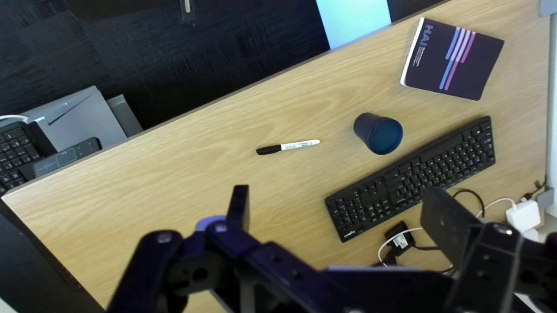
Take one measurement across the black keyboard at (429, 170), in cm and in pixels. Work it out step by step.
Physical size ≈ 44.3 cm
Opposite edges: (332, 221), (493, 137)
Apparent size = √((493 − 332)² + (221 − 137)²) = 182 px
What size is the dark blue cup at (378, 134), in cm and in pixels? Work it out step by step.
Physical size ≈ 10.0 cm
Opposite edges: (353, 128), (401, 140)
Apparent size = √((401 − 353)² + (140 − 128)²) = 49 px
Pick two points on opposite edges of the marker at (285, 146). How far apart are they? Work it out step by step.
Physical size ≈ 14.0 cm
Opposite edges: (256, 152), (319, 140)
Apparent size = √((319 − 256)² + (152 − 140)²) = 64 px
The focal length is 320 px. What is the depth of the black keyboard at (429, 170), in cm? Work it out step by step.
Depth = focal length × physical size / apparent size = 320 × 44.3 / 182 = 77.9 cm
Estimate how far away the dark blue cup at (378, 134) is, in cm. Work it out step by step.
Depth = focal length × physical size / apparent size = 320 × 10.0 / 49 = 65.3 cm
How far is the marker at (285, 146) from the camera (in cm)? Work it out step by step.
Depth = focal length × physical size / apparent size = 320 × 14.0 / 64 = 70.0 cm
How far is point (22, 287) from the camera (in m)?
0.696
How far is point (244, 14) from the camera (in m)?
1.227
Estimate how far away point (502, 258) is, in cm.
9.2
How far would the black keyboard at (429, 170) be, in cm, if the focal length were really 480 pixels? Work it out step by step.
Depth = focal length × physical size / apparent size = 480 × 44.3 / 182 = 116.8 cm
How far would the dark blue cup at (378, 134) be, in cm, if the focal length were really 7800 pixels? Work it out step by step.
Depth = focal length × physical size / apparent size = 7800 × 10.0 / 49 = 1591.8 cm
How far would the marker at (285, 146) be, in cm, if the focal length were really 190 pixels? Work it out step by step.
Depth = focal length × physical size / apparent size = 190 × 14.0 / 64 = 41.6 cm
